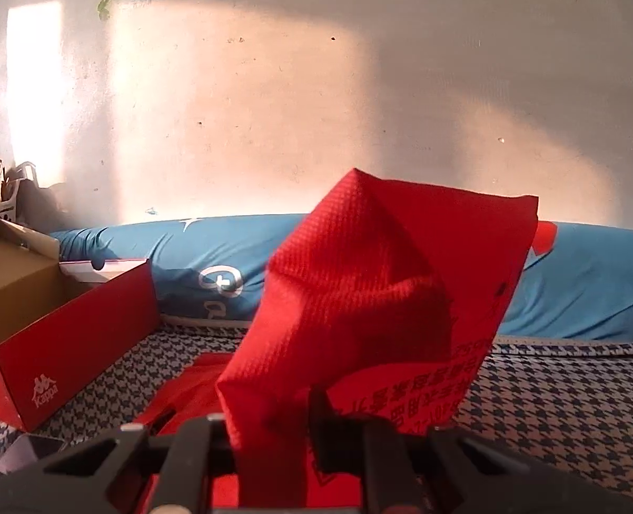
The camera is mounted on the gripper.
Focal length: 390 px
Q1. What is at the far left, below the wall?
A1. It is an open red cardboard box with a white Kappa logo.

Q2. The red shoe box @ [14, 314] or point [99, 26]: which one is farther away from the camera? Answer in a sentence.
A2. Point [99, 26], it's more distant.

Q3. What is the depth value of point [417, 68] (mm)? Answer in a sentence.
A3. Its depth is about 570 mm.

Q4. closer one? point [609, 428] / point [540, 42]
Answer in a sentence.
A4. Point [609, 428] sits closer.

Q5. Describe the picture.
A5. A dark gripper holds up a piece of red fabric with printed characters over a houndstooth-patterned surface, with an open red box to the left and a long blue cushion against a sunlit wall.

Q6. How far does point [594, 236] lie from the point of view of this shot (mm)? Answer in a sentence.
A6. Its depth is about 479 mm.

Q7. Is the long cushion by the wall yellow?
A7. No, the long cushion by the wall is blue.

